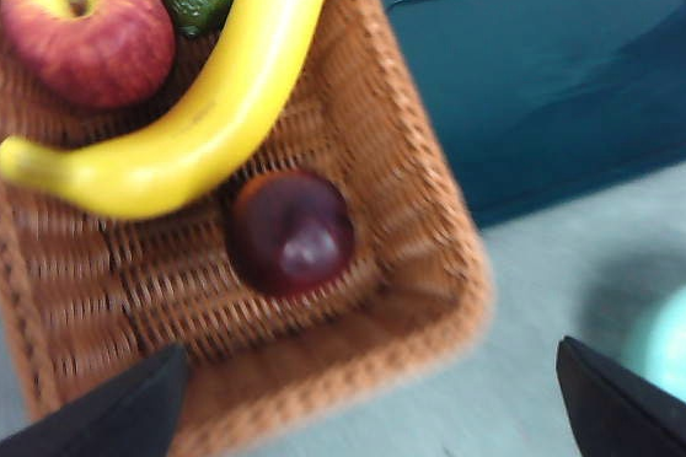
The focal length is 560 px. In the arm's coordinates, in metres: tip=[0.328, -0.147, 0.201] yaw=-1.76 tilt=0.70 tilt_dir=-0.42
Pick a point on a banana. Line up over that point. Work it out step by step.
Banana: pixel (145, 172)
Spot straight below the gripper: (326, 379)
Error right in the picture ≈ -0.081 m
Error up in the picture ≈ 0.087 m
Picture right, in the arm's axes = (cos(yaw), sin(yaw)) = (cos(-1.76), sin(-1.76)) = (-0.188, -0.982)
Picture up, in the arm's axes = (-sin(yaw), cos(yaw)) = (0.982, -0.188)
Move = error right × picture right + error up × picture up = -0.081 × (-0.188, -0.982) + 0.087 × (0.982, -0.188) = (0.101, 0.063) m
New position = tip + move = (0.328, -0.147) + (0.101, 0.063) = (0.429, -0.084) m
Distance to move = √(0.101² + 0.063²) = 0.119 m
Lined up before the move (within 0.02 m)? 0.119 ≥ 0.02, so no
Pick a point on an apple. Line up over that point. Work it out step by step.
Apple: pixel (87, 23)
Spot straight below the gripper: (326, 379)
Error right in the picture ≈ -0.106 m
Error up in the picture ≈ 0.143 m
Picture right, in the arm's axes = (cos(yaw), sin(yaw)) = (cos(-1.76), sin(-1.76)) = (-0.188, -0.982)
Picture up, in the arm's axes = (-sin(yaw), cos(yaw)) = (0.982, -0.188)
Move = error right × picture right + error up × picture up = -0.106 × (-0.188, -0.982) + 0.143 × (0.982, -0.188) = (0.160, 0.077) m
New position = tip + move = (0.328, -0.147) + (0.160, 0.077) = (0.488, -0.070) m
Distance to move = √(0.160² + 0.077²) = 0.178 m
Lined up before the move (within 0.02 m)? 0.178 ≥ 0.02, so no
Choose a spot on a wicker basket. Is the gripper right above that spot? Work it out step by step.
Wicker basket: pixel (96, 291)
Spot straight below the gripper: (326, 379)
Error right in the picture ≈ -0.103 m
Error up in the picture ≈ 0.040 m
Picture right, in the arm's axes = (cos(yaw), sin(yaw)) = (cos(-1.76), sin(-1.76)) = (-0.188, -0.982)
Picture up, in the arm's axes = (-sin(yaw), cos(yaw)) = (0.982, -0.188)
Move = error right × picture right + error up × picture up = -0.103 × (-0.188, -0.982) + 0.040 × (0.982, -0.188) = (0.059, 0.094) m
New position = tip + move = (0.328, -0.147) + (0.059, 0.094) = (0.387, -0.053) m
Distance to move = √(0.059² + 0.094²) = 0.111 m
Lined up (within 0.02 m)? 0.111 ≥ 0.02, so no
